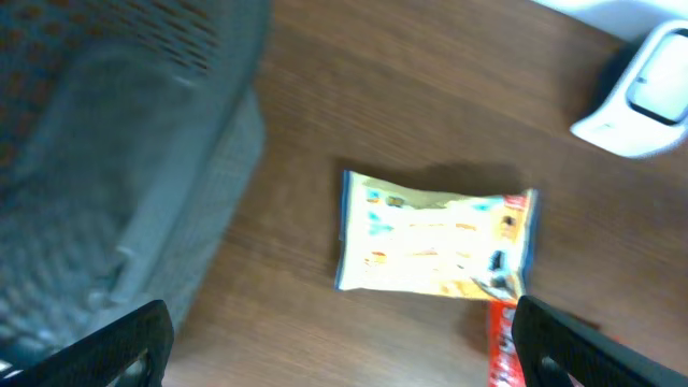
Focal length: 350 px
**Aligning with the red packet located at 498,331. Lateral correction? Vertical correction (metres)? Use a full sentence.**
Move 0.179 m to the right and 0.250 m down to align with the red packet located at 498,331.

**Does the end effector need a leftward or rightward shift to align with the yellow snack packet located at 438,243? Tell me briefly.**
That's right.

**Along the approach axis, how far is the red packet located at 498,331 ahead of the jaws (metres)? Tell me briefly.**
Approximately 0.223 m.

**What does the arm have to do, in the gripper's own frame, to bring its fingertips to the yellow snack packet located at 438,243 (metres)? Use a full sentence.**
It's 0.104 m to the right, 0.148 m down and 0.254 m forward in the gripper's frame.

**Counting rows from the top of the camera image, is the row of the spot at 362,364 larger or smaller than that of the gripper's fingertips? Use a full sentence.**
The row number is larger for the spot at 362,364.

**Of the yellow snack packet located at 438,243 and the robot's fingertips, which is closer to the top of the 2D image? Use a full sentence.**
The yellow snack packet located at 438,243 is nearer the top of the 2D image than the robot's fingertips.

